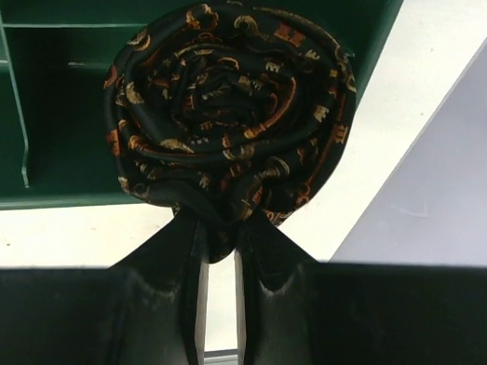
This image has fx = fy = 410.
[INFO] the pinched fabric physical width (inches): 3
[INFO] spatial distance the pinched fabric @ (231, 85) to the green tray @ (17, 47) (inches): 3
